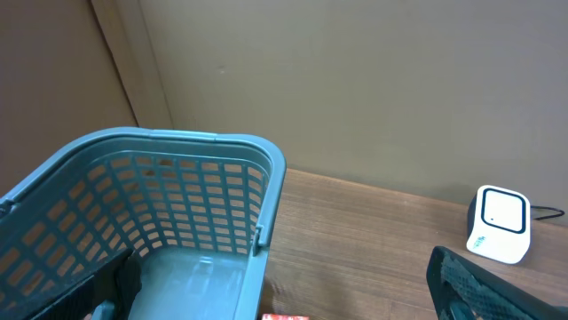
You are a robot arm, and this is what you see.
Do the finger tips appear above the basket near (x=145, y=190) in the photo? No.
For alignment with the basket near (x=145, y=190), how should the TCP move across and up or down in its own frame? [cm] The sideways and vertical offset from the gripper's axis to the basket near (x=145, y=190) is 22.5 centimeters to the left and 17.4 centimeters down.
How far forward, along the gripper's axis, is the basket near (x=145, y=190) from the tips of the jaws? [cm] Roughly 32.3 centimeters.
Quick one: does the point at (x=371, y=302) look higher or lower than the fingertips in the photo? The point at (x=371, y=302) is lower in the photo.
